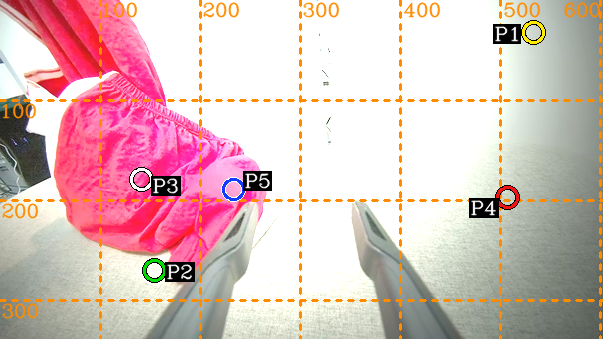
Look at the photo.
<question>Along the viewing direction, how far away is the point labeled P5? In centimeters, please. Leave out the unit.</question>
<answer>22.6</answer>
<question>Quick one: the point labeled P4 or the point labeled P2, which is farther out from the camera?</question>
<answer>point labeled P4</answer>
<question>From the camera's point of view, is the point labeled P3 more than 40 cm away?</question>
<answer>no</answer>
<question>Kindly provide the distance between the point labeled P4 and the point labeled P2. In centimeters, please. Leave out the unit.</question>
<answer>36.5</answer>
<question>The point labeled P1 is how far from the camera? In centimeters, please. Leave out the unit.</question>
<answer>48.8</answer>
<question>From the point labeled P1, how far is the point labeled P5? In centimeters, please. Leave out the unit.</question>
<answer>72.9</answer>
